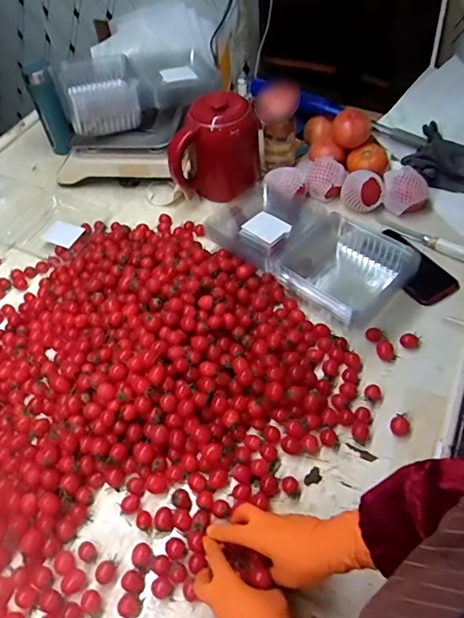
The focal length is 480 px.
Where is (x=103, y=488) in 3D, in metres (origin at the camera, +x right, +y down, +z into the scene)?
(-0.177, 0.246, 0.664)

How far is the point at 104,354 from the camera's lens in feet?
2.412

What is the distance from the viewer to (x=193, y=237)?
95.8 centimetres

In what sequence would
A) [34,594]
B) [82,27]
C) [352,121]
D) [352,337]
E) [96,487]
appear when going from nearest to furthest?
[34,594], [96,487], [352,337], [352,121], [82,27]

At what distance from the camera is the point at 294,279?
765 millimetres

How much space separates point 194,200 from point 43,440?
58.1 centimetres

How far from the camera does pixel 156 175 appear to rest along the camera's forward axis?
3.312 feet

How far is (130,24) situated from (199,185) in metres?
0.514

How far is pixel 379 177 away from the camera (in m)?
0.930

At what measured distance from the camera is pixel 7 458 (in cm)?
69.3

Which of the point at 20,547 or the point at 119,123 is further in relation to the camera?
the point at 119,123

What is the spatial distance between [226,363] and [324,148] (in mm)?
563

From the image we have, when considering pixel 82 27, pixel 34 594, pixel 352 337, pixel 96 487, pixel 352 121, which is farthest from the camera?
pixel 82 27

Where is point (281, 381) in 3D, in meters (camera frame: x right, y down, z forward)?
(0.071, 0.105, 0.707)

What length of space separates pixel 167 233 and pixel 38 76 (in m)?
0.491

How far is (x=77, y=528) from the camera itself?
2.089ft

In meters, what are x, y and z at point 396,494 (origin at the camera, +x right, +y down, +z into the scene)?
(0.156, 0.177, 0.477)

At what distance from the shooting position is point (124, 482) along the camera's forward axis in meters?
0.668

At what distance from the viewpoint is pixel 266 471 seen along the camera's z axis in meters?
0.655

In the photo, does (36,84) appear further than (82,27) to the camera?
No

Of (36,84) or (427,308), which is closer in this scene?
(427,308)

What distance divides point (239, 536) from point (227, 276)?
410 mm

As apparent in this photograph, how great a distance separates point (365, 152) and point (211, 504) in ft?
2.383
